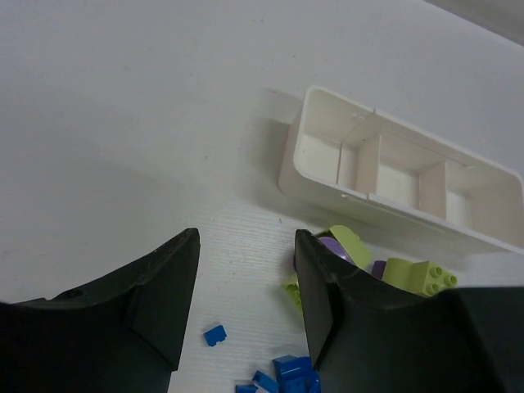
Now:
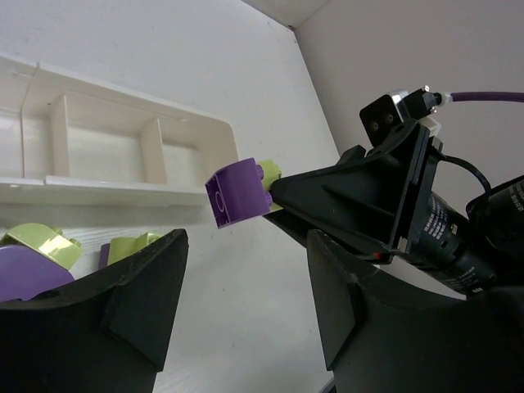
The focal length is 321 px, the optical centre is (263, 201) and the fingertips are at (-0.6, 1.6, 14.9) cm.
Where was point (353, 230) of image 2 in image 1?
out of view
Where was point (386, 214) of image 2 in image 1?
out of view
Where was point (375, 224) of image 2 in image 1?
out of view
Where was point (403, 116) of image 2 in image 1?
out of view
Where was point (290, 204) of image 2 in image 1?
out of view
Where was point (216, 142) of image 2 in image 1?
[495, 194]
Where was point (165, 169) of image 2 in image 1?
[446, 208]
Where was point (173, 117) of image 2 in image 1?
[459, 163]
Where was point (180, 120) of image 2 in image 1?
[466, 167]
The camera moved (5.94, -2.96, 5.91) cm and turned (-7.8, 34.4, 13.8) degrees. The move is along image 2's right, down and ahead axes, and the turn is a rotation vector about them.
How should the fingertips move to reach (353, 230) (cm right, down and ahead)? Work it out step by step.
In image 1: out of view, so can't triangulate
Depth by eye ≈ 19.8 cm
Right of the camera = (x - centre x) * depth / focal length = (353 - 263) * 19.8 / 321 = 5.6 cm
Down from the camera = (y - centre y) * depth / focal length = (230 - 201) * 19.8 / 321 = 1.8 cm
From the fingertips = (right, down, depth) - fingertips = (5.6, 1.8, 19.8) - (-0.6, 1.6, 14.9) = (6.2, 0.2, 4.9) cm
If I closed now, would that point be between the fingertips? no
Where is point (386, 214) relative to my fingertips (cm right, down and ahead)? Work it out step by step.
In image 1: out of view, so can't triangulate
Depth by eye ≈ 20.3 cm
Right of the camera = (x - centre x) * depth / focal length = (386 - 263) * 20.3 / 321 = 7.8 cm
Down from the camera = (y - centre y) * depth / focal length = (214 - 201) * 20.3 / 321 = 0.8 cm
From the fingertips = (right, down, depth) - fingertips = (7.8, 0.8, 20.3) - (-0.6, 1.6, 14.9) = (8.4, -0.8, 5.4) cm
If I closed now, would that point be between the fingertips? no
